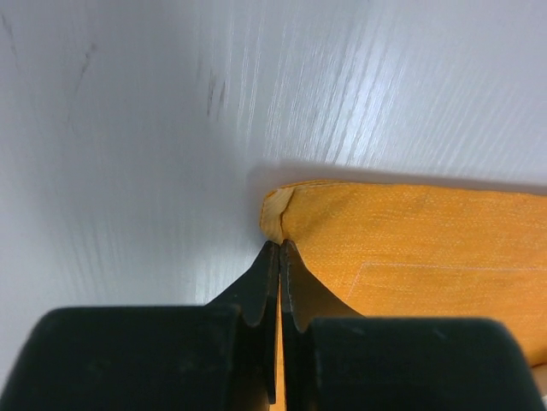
Give the depth of the orange placemat located at (410,248) relative to the camera.
a: 156 mm
b: 97 mm
Answer: a
hey which is further back, the surface at (533,306) or the surface at (294,265)
a: the surface at (533,306)
b: the surface at (294,265)
Answer: a
Pick the farther one: the surface at (362,119) or the surface at (255,18).
a: the surface at (362,119)
b: the surface at (255,18)
Answer: a
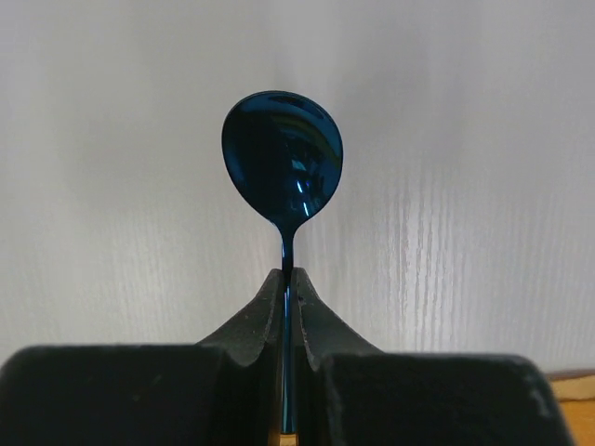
Give the depth of the blue spoon located at (282,153) relative to the camera.
a: 131 mm
b: 74 mm
Answer: a
hey which is further back, the surface at (350,51) or the surface at (23,273)
a: the surface at (350,51)
b: the surface at (23,273)
Answer: b
Pick the farther one: the surface at (53,424) or the surface at (320,281).
a: the surface at (320,281)
b: the surface at (53,424)
Answer: a
